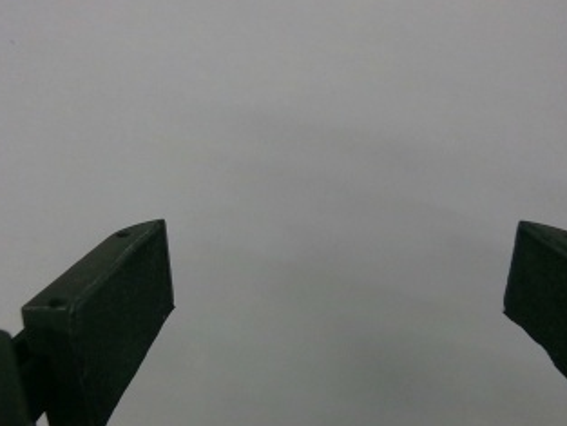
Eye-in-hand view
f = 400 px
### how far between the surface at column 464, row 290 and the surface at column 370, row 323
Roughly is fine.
4 cm

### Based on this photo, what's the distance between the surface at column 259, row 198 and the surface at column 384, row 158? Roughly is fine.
6 cm

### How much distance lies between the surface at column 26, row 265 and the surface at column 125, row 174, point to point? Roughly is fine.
5 cm

